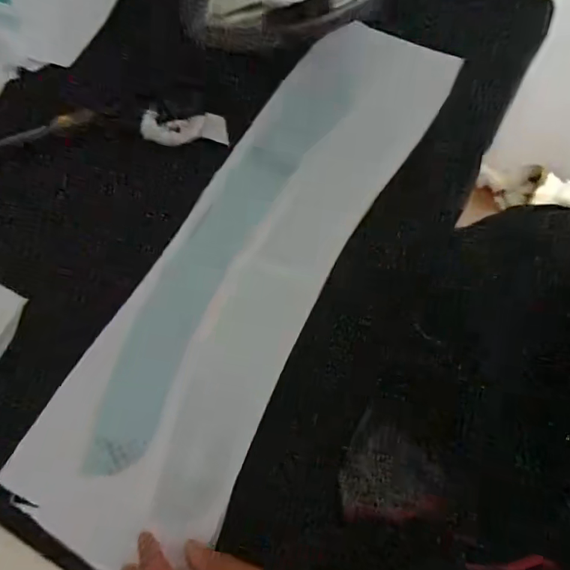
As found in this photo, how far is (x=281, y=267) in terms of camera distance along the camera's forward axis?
1.291 feet

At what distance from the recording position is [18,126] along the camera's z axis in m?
0.473

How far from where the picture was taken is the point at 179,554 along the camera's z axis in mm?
314

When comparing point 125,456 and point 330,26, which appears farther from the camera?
point 330,26

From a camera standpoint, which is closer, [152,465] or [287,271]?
[152,465]

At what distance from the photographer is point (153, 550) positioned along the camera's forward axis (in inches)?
12.33

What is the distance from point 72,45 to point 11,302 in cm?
29.9

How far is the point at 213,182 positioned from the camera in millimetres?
438

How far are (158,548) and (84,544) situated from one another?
57 mm

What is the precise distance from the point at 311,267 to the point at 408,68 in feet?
0.875

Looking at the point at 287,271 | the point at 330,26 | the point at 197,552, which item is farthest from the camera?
the point at 330,26

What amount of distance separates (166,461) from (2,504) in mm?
116

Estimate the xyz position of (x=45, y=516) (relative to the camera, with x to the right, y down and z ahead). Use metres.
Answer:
(-0.168, 0.163, 0.339)

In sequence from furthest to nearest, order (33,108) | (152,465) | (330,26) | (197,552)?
(33,108) → (330,26) → (152,465) → (197,552)

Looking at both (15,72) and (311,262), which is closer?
(311,262)

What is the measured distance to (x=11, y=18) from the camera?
0.503 metres

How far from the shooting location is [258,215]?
45.1 cm

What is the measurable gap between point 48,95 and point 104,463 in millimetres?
372

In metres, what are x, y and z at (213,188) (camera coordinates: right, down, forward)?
(-0.065, -0.088, 0.438)

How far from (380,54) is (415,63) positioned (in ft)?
0.128

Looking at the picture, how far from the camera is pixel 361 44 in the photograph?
497 millimetres

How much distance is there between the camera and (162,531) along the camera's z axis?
0.324m

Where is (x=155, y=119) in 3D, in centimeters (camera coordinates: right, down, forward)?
(-12.6, -16.1, 46.4)
